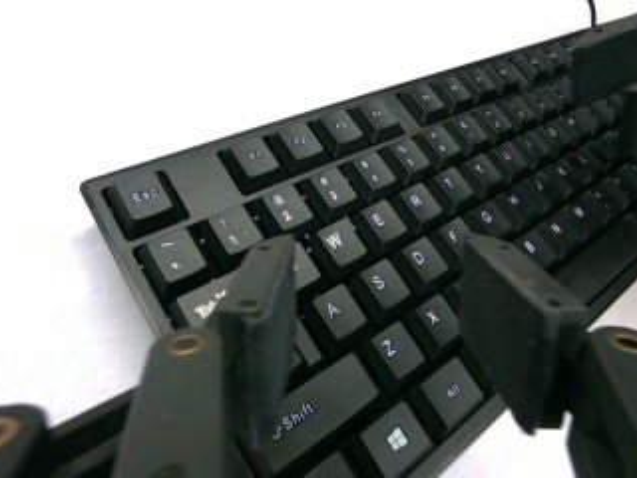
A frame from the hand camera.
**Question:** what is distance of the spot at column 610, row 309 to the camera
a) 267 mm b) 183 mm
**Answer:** b) 183 mm

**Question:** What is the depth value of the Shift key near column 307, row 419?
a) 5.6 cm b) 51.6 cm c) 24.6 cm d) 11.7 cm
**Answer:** d) 11.7 cm

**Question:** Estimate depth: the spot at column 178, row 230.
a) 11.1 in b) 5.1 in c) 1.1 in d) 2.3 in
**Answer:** b) 5.1 in

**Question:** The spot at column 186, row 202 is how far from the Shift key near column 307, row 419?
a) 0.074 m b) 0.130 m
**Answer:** a) 0.074 m

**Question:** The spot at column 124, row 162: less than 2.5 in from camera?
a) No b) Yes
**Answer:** a) No

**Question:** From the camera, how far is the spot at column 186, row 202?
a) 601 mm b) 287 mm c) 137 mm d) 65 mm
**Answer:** c) 137 mm

